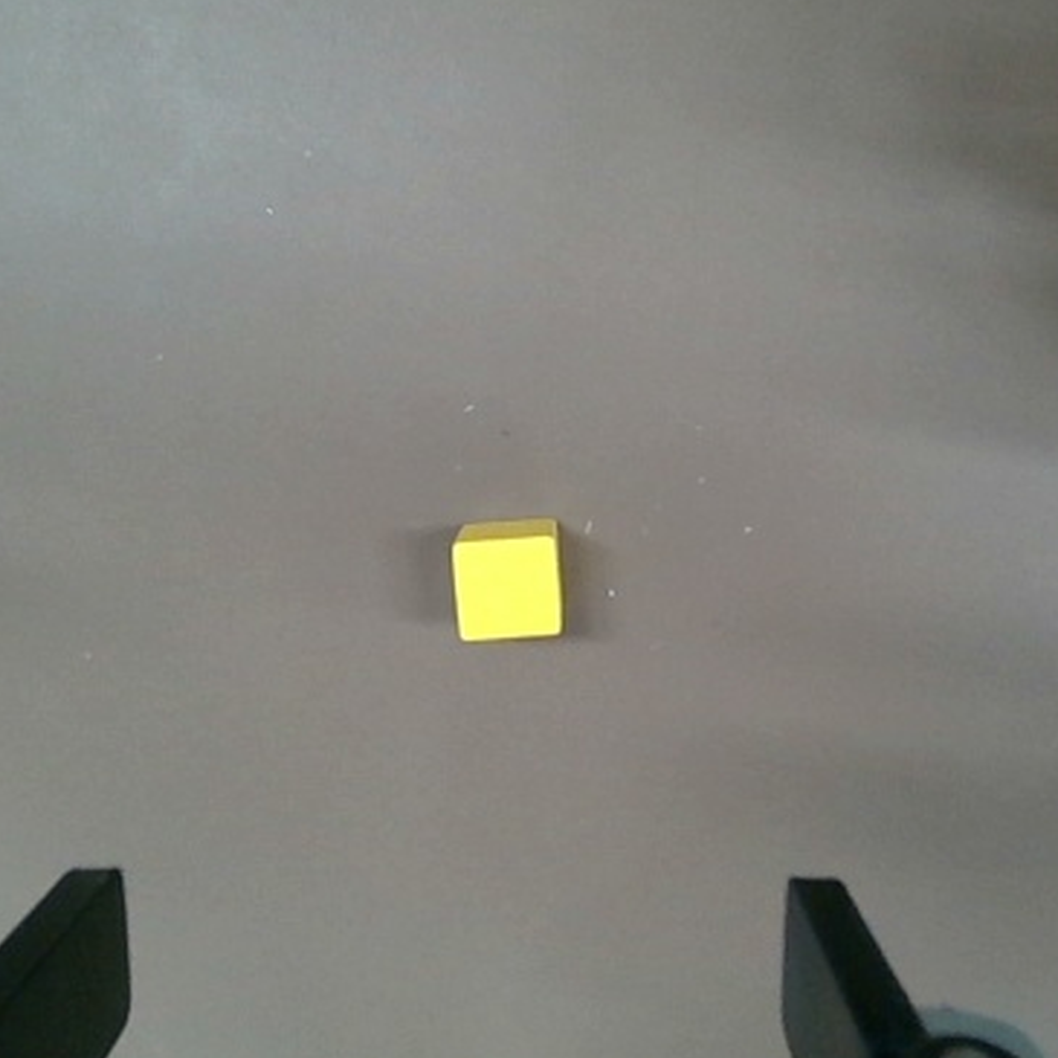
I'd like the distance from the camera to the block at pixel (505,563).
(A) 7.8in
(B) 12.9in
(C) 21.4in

(C) 21.4in

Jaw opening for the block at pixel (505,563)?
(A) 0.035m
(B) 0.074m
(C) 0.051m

(C) 0.051m

